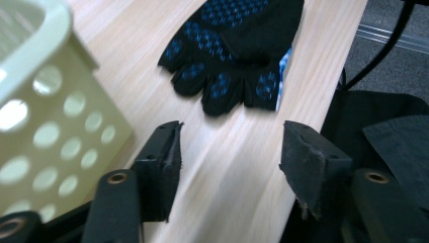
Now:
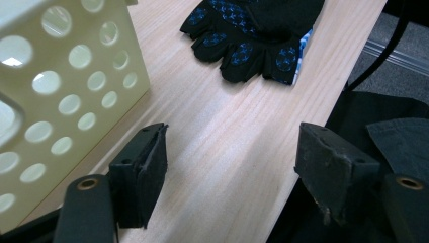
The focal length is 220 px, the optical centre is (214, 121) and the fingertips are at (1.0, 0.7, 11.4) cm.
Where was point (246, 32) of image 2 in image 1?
[224, 60]
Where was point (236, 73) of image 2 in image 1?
[217, 106]
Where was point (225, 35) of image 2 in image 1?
[203, 66]
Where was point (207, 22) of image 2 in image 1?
[184, 54]
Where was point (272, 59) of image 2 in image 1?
[252, 87]
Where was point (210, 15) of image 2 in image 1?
[186, 47]
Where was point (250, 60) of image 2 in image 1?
[229, 91]
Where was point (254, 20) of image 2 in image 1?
[230, 48]
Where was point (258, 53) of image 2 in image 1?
[237, 83]
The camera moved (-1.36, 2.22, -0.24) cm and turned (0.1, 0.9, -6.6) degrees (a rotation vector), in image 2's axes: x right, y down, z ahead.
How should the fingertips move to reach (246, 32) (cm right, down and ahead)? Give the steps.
In image 1: (224, 60)
Lens distortion: small
Without the rotation = (224, 60) rotated by (-0.1, -0.9, 6.6) degrees = (227, 62)
Parallax in y = 62 - 32 = 30 px
Pixels from centre = 62 - 121 = -59 px
Depth = (focal length * move down - pixels from centre * move ahead) / parallax = (220 * 2.22 - (-59) * (-0.24)) / 30 = (488.4 - 14.16) / 30 = 474.24 / 30 = 15.8 cm
Right of the camera = (x - centre x) * depth / focal length = (246 - 214) * 15.8 / 220 = 2.3 cm
Down from the camera = (y - centre y) * depth / focal length = (32 - 121) * 15.8 / 220 = -6.4 cm
From the fingertips = (right, down, depth) - fingertips = (2.3, -6.4, 15.8) - (1.0, 0.7, 11.4) = (1.3, -7.1, 4.4) cm
Between the fingers? no
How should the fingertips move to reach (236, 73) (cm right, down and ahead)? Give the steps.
In image 1: (217, 106)
Lens distortion: small
Without the rotation = (217, 106) rotated by (-0.1, -0.9, 6.6) degrees = (215, 107)
Parallax in y = 107 - 73 = 34 px
Pixels from centre = 107 - 121 = -14 px
Depth = (focal length * move down - pixels from centre * move ahead) / parallax = (220 * 2.22 - (-14) * (-0.24)) / 34 = (488.4 - 3.36) / 34 = 485.04 / 34 = 14.3 cm
Right of the camera = (x - centre x) * depth / focal length = (236 - 214) * 14.3 / 220 = 1.4 cm
Down from the camera = (y - centre y) * depth / focal length = (73 - 121) * 14.3 / 220 = -3.1 cm
From the fingertips = (right, down, depth) - fingertips = (1.4, -3.1, 14.3) - (1.0, 0.7, 11.4) = (0.4, -3.8, 2.9) cm
Between the fingers? no
